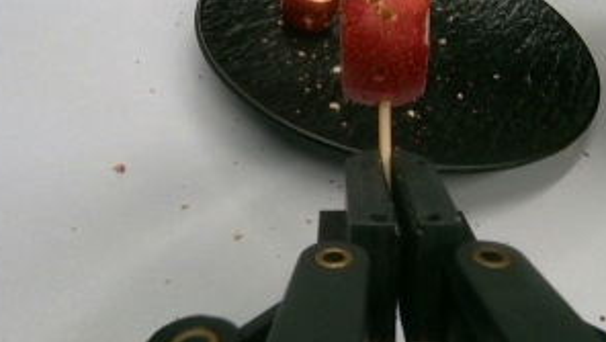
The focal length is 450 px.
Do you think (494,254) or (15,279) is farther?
(15,279)

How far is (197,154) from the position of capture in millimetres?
188

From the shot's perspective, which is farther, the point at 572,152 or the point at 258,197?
the point at 572,152

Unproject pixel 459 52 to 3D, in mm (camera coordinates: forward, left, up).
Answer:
(239, -87, 66)

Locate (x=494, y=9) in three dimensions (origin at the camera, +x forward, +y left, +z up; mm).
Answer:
(264, -119, 100)

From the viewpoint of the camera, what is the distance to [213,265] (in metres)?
0.156

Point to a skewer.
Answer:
(381, 136)

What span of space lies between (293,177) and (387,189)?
0.319 feet

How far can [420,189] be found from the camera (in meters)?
0.087

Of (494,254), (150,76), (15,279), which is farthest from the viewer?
(150,76)

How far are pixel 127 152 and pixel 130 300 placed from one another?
0.065 metres

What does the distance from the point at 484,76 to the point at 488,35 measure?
4.2 cm

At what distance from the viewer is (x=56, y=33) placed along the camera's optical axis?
0.770 feet

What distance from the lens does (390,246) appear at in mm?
78

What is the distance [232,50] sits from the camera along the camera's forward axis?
20.5cm

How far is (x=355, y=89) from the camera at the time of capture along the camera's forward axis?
0.323 ft

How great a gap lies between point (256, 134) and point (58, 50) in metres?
0.112

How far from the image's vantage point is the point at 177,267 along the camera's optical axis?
15.5 centimetres
